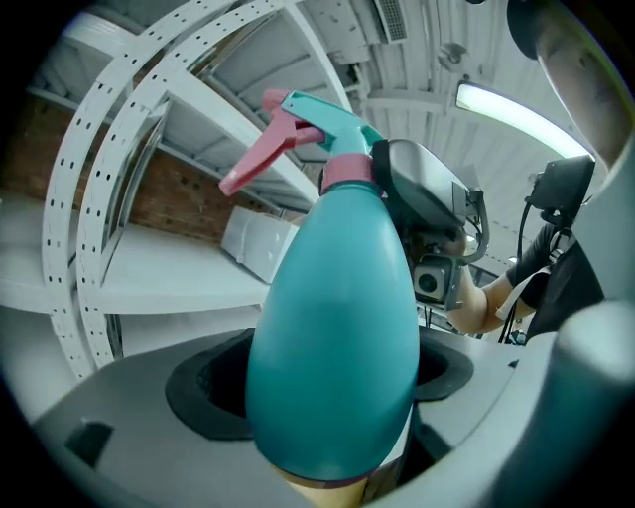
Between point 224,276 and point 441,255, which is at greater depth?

Point 224,276.

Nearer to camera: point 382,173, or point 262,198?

Point 382,173.

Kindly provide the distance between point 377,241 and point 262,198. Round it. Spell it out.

One hundred twelve centimetres.

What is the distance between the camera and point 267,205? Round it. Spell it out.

One hundred twelve centimetres.

